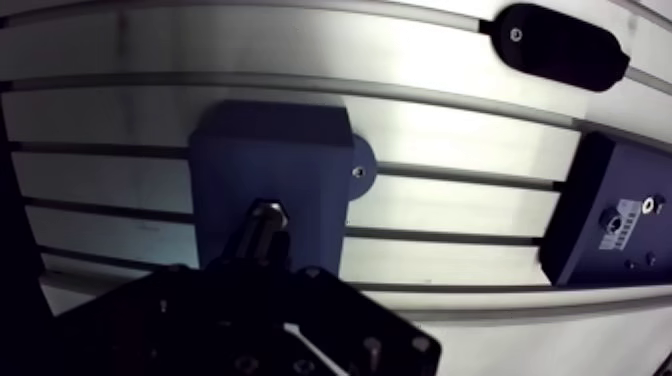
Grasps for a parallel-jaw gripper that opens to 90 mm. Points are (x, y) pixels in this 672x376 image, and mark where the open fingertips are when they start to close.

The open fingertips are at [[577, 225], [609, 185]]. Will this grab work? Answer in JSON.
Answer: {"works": false, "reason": "misses"}

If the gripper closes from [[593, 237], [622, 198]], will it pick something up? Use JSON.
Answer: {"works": true}

